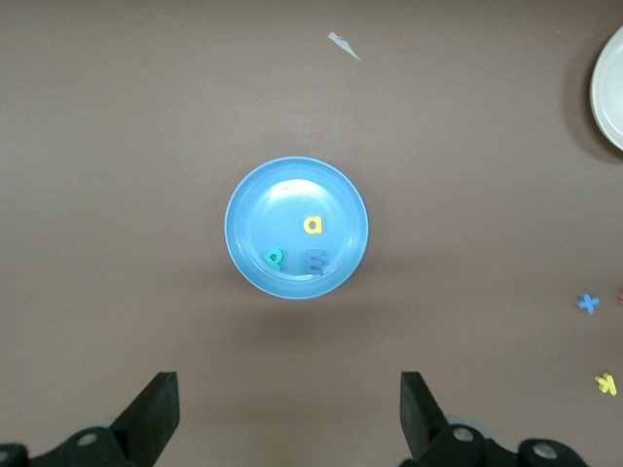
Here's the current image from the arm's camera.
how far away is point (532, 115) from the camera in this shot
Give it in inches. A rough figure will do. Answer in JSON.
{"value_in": 21}
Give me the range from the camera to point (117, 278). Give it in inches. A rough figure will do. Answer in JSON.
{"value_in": 22}
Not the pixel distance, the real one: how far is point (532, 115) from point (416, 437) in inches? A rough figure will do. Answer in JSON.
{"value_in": 22}
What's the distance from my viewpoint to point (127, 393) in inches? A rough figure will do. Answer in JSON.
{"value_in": 22}
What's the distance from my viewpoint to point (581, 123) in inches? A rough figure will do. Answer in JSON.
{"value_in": 21}
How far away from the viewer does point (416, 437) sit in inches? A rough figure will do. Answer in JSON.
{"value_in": 5}
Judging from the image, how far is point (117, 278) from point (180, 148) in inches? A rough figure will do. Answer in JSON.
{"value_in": 8}
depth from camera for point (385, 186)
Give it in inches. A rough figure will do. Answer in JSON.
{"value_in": 21}
